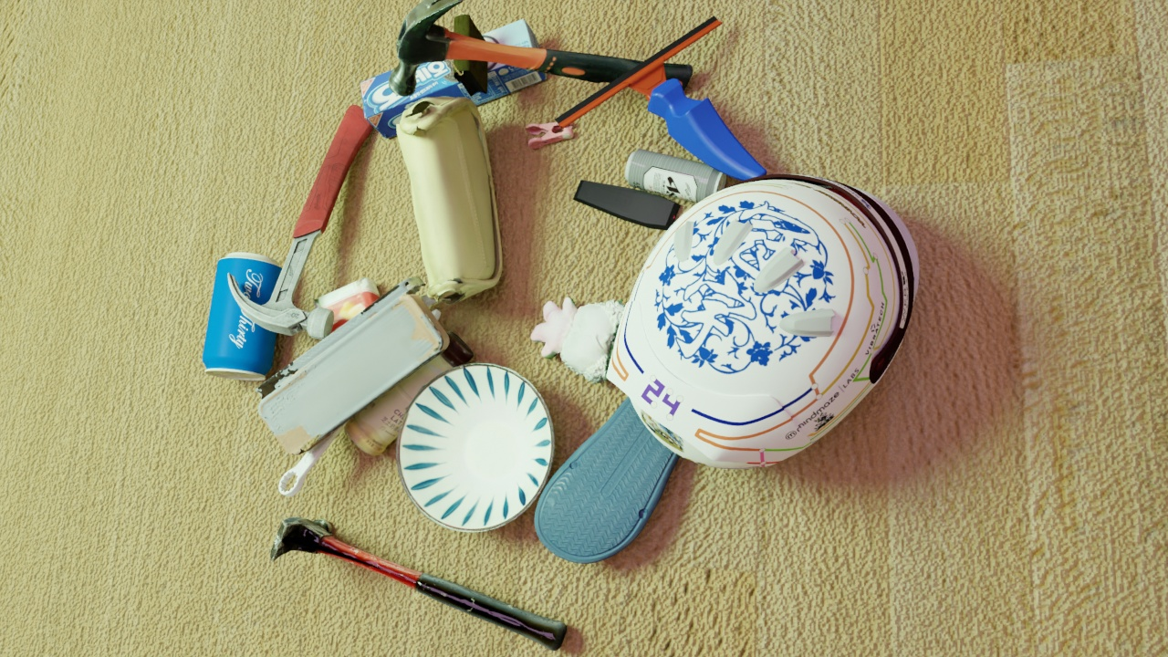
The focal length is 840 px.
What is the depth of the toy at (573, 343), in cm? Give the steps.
Edge pixels: (613, 300), (591, 381)
Real span ~ 9.3 cm
Span in pixels = sqrt((613 - 591)**2 + (381 - 300)**2) = 84 px
Distance from the camera = focal length * real span / span in pixels = 840 * 9.3 / 84 = 93.0 cm
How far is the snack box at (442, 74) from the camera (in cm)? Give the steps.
Edge pixels: (362, 110), (538, 45)
Real span ~ 23.1 cm
Span in pixels = sqrt((538 - 362)**2 + (110 - 45)**2) = 188 px
Distance from the camera = focal length * real span / span in pixels = 840 * 23.1 / 188 = 103.2 cm
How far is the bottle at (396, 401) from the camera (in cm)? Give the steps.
Edge pixels: (356, 446), (462, 340)
Real span ~ 17.2 cm
Span in pixels = sqrt((462 - 356)**2 + (446 - 340)**2) = 150 px
Distance from the camera = focal length * real span / span in pixels = 840 * 17.2 / 150 = 96.3 cm
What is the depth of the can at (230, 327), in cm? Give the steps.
Edge pixels: (253, 253), (233, 378)
Real span ~ 15.5 cm
Span in pixels = sqrt((253 - 233)**2 + (378 - 253)**2) = 127 px
Distance from the camera = focal length * real span / span in pixels = 840 * 15.5 / 127 = 102.5 cm
